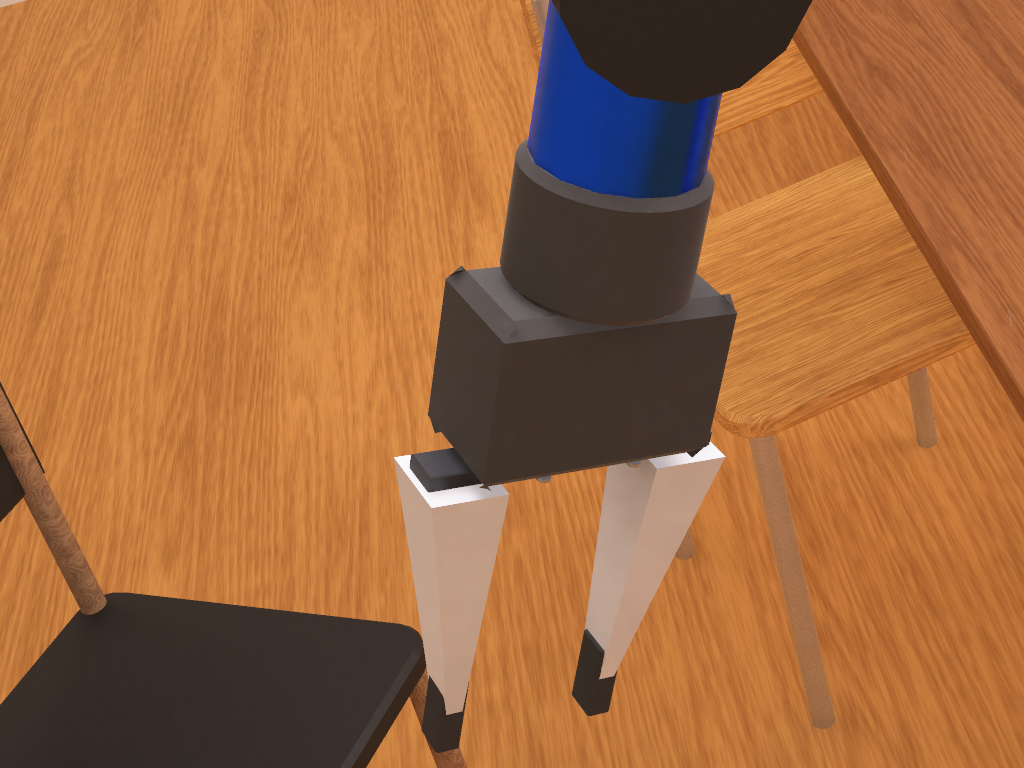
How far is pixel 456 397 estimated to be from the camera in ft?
1.872

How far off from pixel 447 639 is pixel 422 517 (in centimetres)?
5.2

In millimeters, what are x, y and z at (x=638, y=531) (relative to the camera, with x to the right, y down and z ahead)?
(44, 51, 619)

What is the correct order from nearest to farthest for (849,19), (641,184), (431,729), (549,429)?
(641,184)
(549,429)
(431,729)
(849,19)

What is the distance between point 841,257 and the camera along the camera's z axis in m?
2.070

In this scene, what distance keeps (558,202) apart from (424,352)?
251.1 centimetres

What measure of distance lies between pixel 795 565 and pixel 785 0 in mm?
1533

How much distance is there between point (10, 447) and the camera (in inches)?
68.85

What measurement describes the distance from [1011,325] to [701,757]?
93.4 cm

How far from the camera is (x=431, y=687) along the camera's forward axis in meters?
0.635

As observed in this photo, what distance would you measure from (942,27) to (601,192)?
1344 mm

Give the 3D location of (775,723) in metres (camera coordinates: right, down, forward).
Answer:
(0.314, 0.404, 2.131)

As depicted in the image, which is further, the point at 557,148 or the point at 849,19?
the point at 849,19

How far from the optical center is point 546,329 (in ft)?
1.781

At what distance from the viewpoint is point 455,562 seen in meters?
0.585

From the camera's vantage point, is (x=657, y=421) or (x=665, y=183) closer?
(x=665, y=183)

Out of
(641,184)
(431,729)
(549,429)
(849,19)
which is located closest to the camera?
(641,184)

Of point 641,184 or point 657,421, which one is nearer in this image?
point 641,184

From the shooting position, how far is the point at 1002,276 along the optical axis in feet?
4.551

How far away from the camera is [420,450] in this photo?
2.793 metres

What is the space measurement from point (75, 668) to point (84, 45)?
3.269 m

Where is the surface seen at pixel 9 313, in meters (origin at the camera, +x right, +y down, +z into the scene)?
(-0.998, -0.140, 3.555)

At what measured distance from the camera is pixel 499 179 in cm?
349.5
